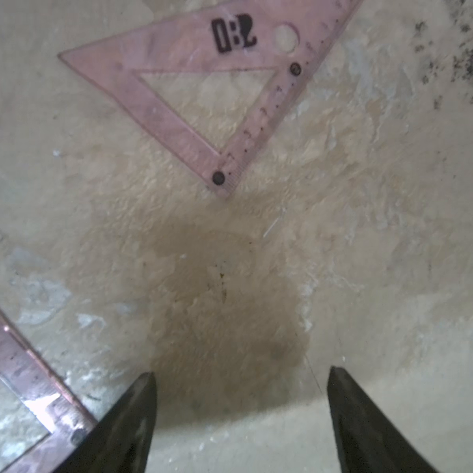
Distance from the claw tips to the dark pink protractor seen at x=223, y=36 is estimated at 118 mm.
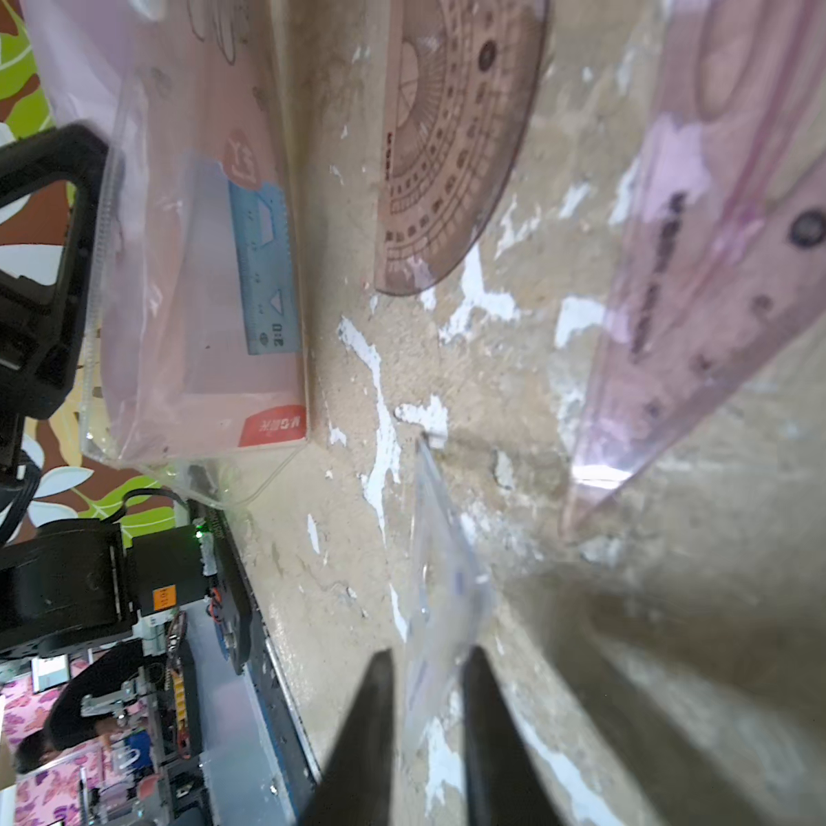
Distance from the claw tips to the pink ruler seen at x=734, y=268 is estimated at 87 mm.
